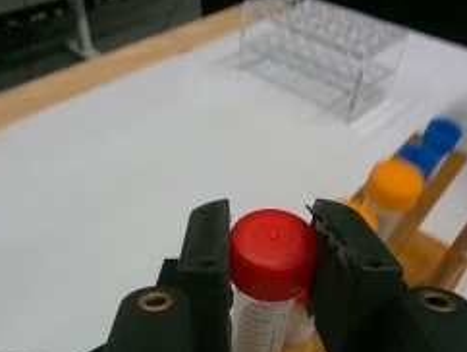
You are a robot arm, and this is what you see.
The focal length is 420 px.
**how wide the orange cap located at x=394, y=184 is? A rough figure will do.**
2 centimeters

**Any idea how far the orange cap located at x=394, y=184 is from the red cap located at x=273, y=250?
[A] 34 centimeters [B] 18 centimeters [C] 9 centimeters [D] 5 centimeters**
C

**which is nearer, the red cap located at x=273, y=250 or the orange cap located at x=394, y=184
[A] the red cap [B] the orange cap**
A

